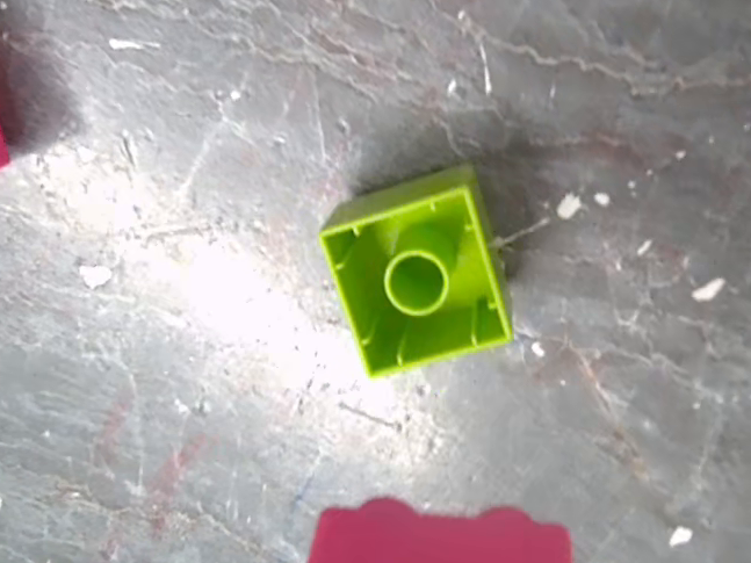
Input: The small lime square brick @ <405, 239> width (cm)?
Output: 3.4 centimetres
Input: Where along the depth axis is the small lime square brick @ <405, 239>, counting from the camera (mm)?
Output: 159 millimetres
